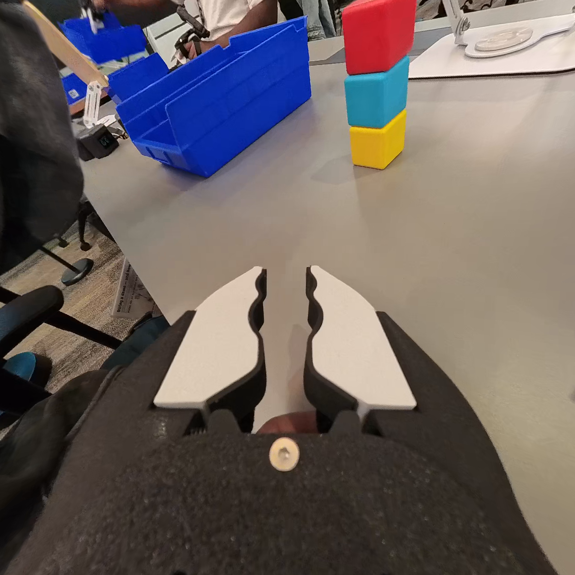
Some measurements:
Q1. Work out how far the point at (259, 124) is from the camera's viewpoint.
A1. 40.2 cm.

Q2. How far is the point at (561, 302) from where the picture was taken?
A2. 14.2 cm.

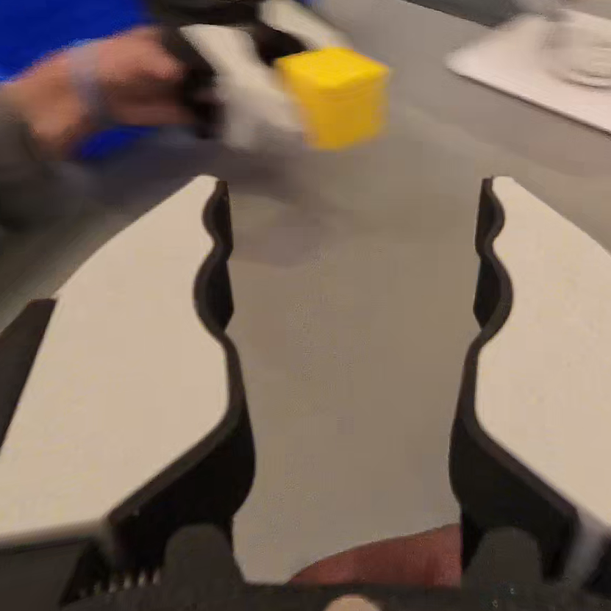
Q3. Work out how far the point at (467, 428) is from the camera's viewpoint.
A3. 7.2 cm.

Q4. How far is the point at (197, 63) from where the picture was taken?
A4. 32.3 cm.

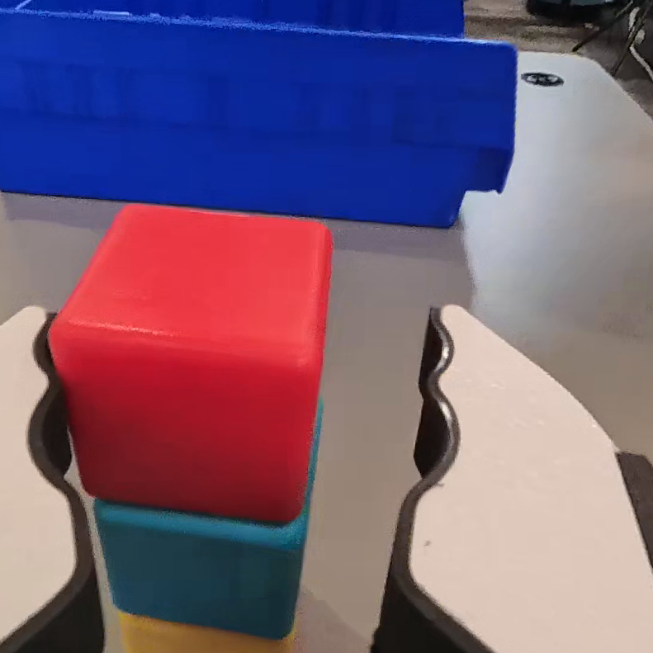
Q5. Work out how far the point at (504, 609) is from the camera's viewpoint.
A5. 7.0 cm.

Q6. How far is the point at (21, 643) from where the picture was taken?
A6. 6.0 cm.

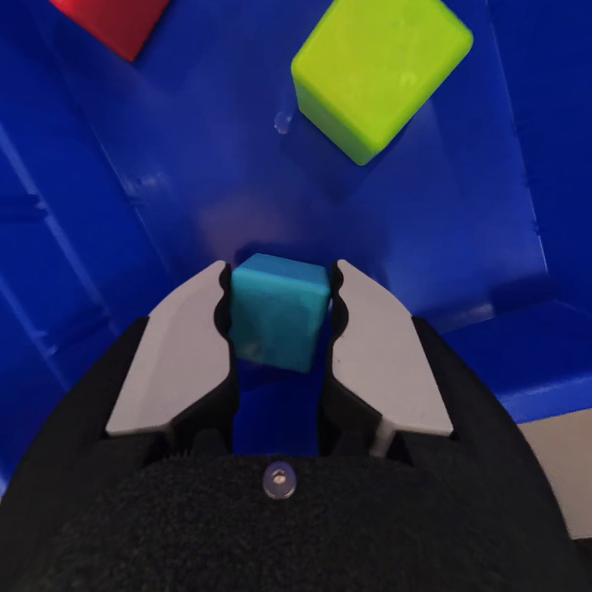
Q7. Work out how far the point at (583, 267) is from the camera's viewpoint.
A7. 12.3 cm.

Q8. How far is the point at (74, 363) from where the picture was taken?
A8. 9.7 cm.

